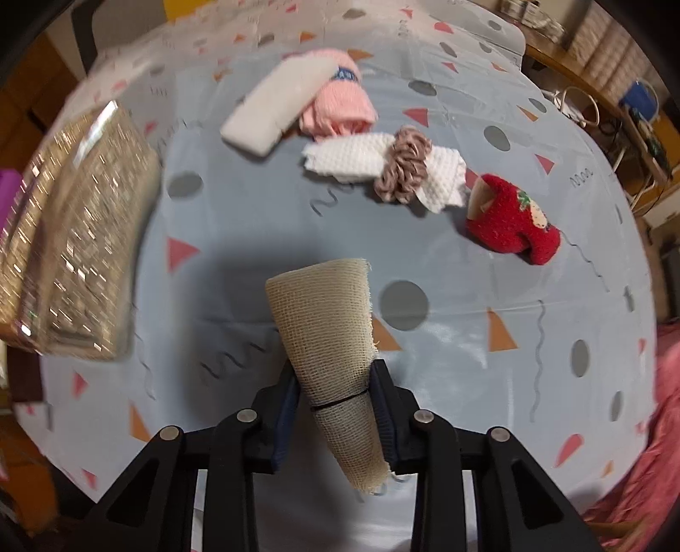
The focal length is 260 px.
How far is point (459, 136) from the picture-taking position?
18.3cm

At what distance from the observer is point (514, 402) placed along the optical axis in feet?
0.446

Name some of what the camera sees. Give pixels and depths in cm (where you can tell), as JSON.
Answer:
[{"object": "tablecloth", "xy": [489, 382], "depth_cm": 14.0}, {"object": "brown scrunchie", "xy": [404, 170], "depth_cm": 14.0}, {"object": "glittering box", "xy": [72, 238]}]

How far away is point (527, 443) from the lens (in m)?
0.128

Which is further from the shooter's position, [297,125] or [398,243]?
[297,125]

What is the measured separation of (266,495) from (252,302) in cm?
12.6

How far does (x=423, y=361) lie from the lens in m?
0.145

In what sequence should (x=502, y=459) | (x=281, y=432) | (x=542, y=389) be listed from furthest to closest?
(x=542, y=389)
(x=281, y=432)
(x=502, y=459)

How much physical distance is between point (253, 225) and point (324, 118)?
92 mm

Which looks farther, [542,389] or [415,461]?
[542,389]

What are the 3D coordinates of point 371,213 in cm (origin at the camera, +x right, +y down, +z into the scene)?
(2.5, -5.5, 16.7)

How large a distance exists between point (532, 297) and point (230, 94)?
338mm

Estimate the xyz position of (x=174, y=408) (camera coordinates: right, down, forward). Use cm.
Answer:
(-10.6, 7.5, 13.9)

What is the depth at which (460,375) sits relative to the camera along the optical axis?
0.466ft

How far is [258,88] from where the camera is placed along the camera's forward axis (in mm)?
156

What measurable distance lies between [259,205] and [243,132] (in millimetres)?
61

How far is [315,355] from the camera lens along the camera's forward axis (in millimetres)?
106

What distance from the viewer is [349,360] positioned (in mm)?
108
